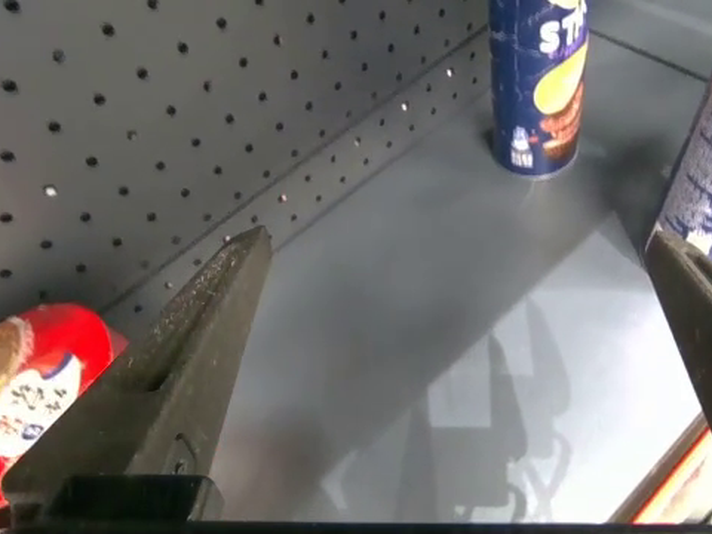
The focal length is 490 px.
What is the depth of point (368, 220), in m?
0.384
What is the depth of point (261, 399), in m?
0.320
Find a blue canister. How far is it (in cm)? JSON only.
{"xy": [536, 27], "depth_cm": 26.3}
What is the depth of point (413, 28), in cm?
35.2
